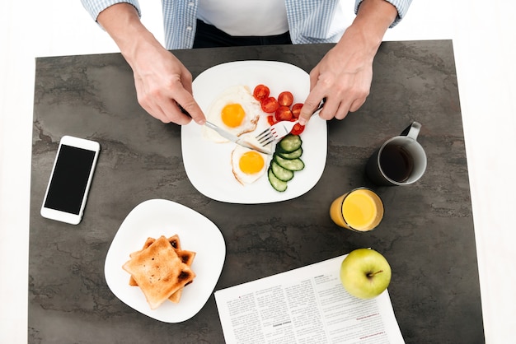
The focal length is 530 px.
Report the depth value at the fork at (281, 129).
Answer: 33.0 in.
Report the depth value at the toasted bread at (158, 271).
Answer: 32.0 in.
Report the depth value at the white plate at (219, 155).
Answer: 33.6 in.
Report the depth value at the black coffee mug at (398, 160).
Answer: 32.0 in.
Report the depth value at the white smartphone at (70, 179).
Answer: 33.1 in.
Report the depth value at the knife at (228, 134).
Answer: 33.2 in.
